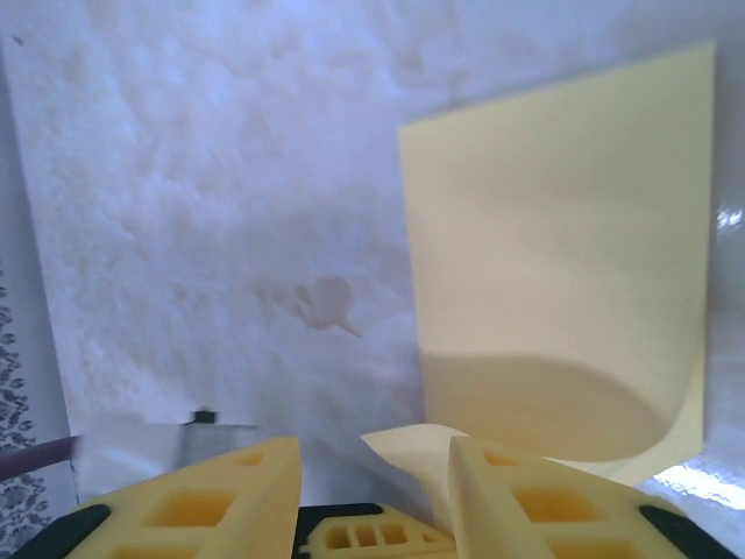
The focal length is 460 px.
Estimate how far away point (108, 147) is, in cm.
34.6
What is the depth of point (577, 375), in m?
0.144
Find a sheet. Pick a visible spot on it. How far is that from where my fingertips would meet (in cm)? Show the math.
Where the fingertips would meet: pixel (376, 457), depth ≈ 9.3 cm
Sheet: pixel (559, 292), depth ≈ 14.4 cm
Forward = object depth - fingertip depth = 14.4 - 9.3 = 5.1 cm
Right of the fingertips ≈ 5.8 cm
Down from the fingertips ≈ -3.3 cm
Distance = √(forward² + right² + down²) = √(5.1² + 5.8² + (-3.3)²) = 8.4 cm
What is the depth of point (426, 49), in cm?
15.9
